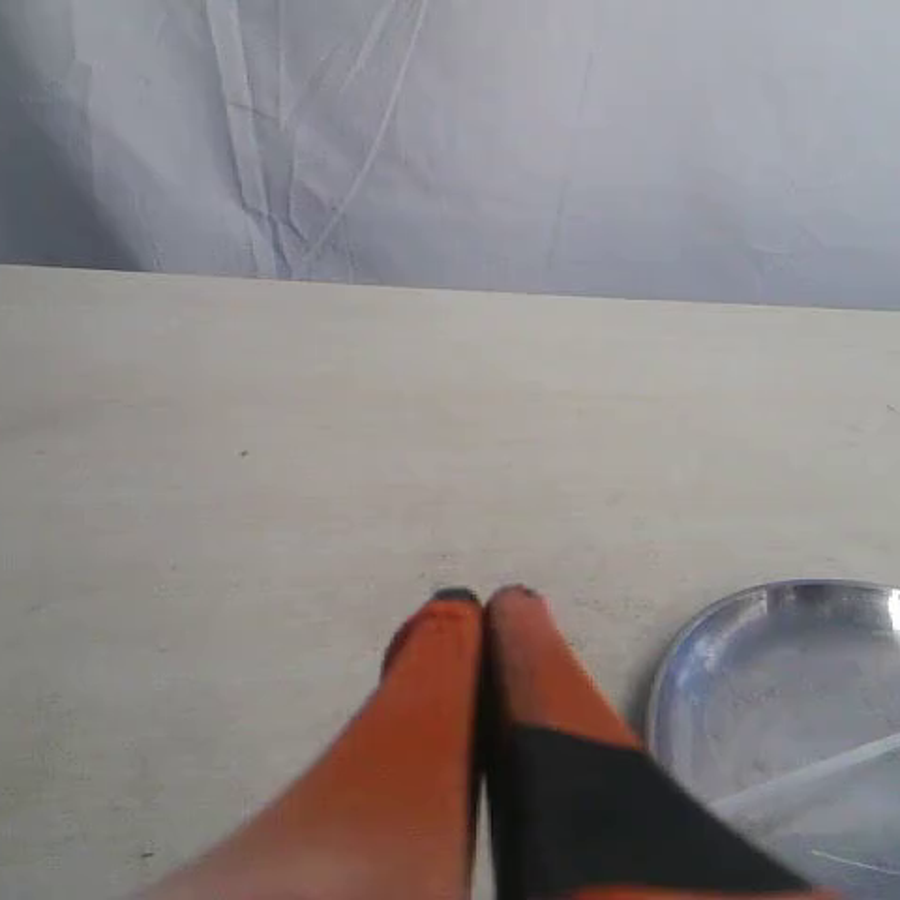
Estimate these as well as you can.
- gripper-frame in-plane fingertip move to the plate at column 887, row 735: 16.3 cm right, then 18.4 cm down
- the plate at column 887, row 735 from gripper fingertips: 31.9 cm
